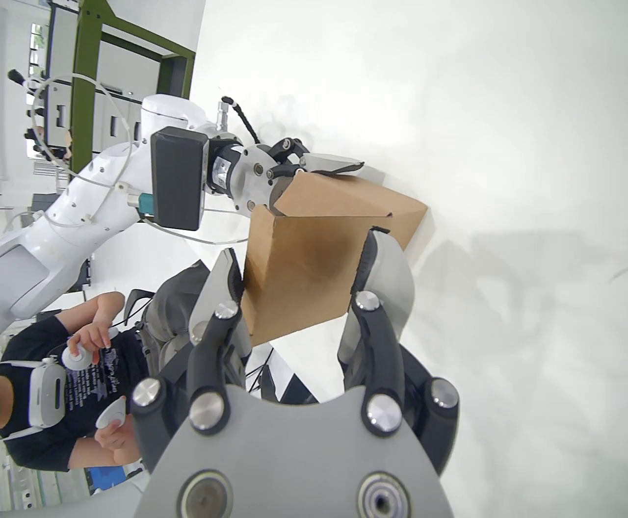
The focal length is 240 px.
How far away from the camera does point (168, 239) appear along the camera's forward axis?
7.809 ft

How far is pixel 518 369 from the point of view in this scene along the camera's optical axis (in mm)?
166

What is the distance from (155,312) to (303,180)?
664mm

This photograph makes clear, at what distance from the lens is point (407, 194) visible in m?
0.21

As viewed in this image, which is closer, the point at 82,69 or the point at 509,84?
the point at 509,84

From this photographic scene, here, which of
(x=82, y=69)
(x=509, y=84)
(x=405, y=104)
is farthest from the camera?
(x=82, y=69)

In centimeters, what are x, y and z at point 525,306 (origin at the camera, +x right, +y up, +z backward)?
(16.5, -4.0, -16.1)

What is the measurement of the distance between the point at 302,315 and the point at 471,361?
0.16 m

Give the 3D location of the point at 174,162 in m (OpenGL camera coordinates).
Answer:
(-0.088, 0.063, -0.162)

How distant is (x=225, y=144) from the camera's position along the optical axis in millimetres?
237

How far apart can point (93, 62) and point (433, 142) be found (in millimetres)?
999

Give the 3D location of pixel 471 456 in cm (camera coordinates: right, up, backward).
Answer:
(15.6, -18.5, -19.4)

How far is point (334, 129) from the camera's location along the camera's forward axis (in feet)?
0.84

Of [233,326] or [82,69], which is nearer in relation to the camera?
[233,326]

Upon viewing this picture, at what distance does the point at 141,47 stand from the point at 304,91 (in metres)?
1.16

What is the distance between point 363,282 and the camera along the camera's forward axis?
0.10 metres

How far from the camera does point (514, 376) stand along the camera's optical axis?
0.17 metres

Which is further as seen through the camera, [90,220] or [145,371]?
[145,371]

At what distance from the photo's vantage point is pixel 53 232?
27.8 cm

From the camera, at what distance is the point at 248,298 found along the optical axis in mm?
127

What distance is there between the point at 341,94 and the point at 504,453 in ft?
1.21

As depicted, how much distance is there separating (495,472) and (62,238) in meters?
0.52

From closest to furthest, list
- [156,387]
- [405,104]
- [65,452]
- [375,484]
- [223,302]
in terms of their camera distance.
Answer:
[375,484], [156,387], [223,302], [405,104], [65,452]
